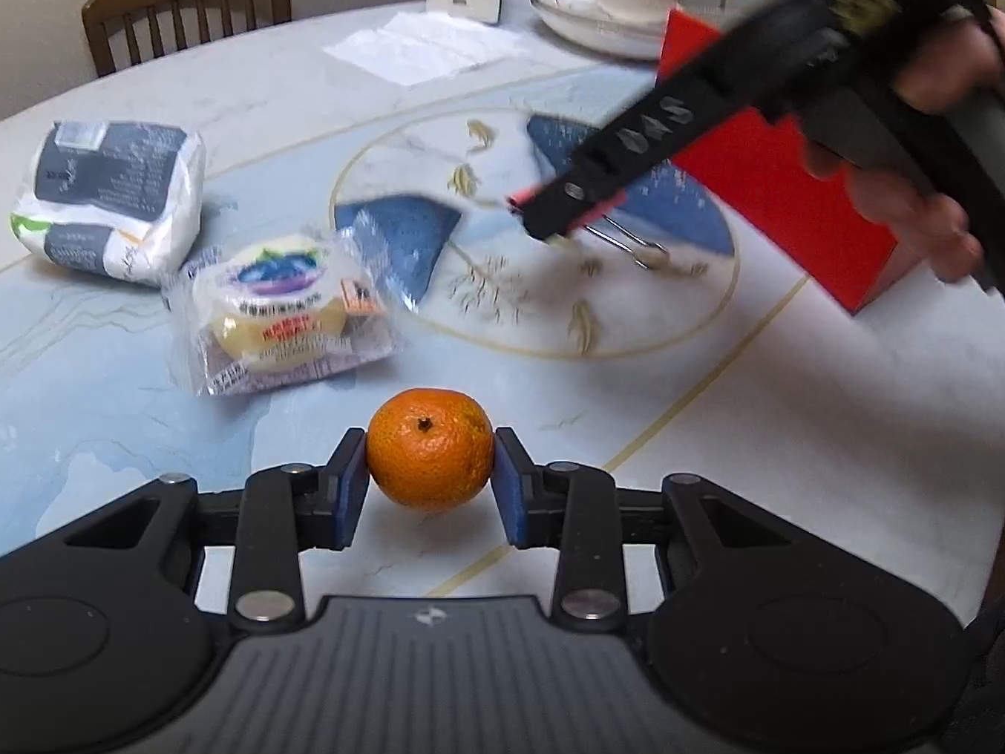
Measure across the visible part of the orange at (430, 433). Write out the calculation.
Physical span ≈ 3.3 cm
Endpoints: (428, 511), (432, 388)
Span in pixels = √((432 - 428)² + (511 - 388)²) = 123 px
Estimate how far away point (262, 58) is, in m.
0.50
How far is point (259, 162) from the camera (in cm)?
35.5
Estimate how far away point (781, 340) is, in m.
0.25
